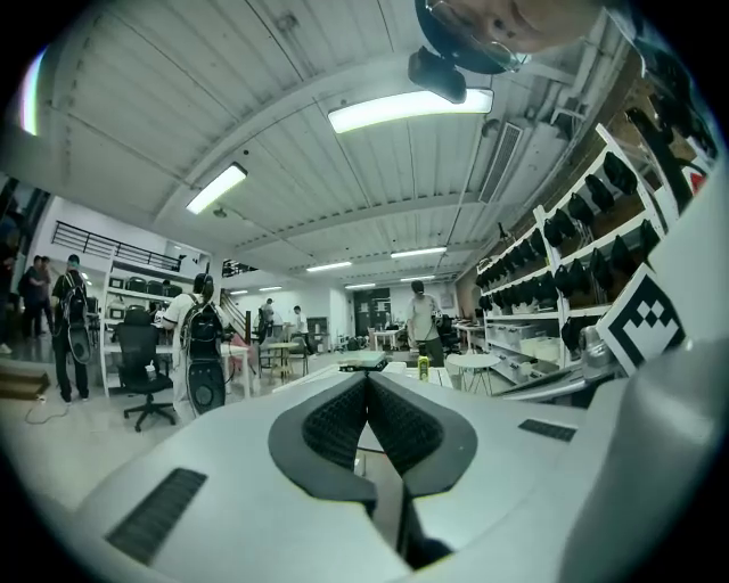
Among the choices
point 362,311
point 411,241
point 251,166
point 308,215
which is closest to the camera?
point 251,166

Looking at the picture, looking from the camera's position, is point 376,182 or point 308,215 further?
point 308,215

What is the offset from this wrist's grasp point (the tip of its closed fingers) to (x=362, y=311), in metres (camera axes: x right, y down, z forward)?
(-0.120, 0.638, 5.215)

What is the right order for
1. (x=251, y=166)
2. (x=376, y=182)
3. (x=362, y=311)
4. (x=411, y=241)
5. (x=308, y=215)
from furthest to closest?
(x=362, y=311) → (x=411, y=241) → (x=308, y=215) → (x=376, y=182) → (x=251, y=166)

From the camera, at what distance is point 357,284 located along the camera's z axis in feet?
17.28

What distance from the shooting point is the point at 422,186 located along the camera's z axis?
2.29 meters

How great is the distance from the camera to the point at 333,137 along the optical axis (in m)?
1.49

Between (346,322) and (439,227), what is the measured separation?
3766 millimetres

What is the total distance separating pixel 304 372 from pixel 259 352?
3.664 feet

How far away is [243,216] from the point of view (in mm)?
2299

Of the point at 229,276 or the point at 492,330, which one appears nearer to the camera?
the point at 492,330

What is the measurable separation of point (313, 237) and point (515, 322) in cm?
407.3

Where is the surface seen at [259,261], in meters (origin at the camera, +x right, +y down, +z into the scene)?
(-2.984, -0.782, 4.313)

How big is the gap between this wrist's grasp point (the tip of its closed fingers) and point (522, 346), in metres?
2.42

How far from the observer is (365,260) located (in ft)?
16.12

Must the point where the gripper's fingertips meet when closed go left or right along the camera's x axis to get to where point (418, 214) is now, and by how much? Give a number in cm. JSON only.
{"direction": "right", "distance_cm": 97.6}

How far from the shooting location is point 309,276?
503.5cm

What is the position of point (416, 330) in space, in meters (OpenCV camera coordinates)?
(0.715, 0.595, 2.374)

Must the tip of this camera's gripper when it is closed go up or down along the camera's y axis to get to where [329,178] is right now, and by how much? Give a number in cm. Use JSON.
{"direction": "up", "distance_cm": 158.4}

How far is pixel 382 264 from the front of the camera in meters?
5.03

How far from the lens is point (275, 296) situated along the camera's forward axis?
194.24 inches

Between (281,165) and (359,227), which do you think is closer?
(281,165)

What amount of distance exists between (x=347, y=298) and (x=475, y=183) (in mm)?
4380

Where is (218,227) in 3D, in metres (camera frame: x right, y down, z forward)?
(-3.009, -1.266, 2.747)

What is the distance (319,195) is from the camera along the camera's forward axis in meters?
2.42

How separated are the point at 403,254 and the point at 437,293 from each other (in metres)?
2.10

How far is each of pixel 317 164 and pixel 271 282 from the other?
398.4cm
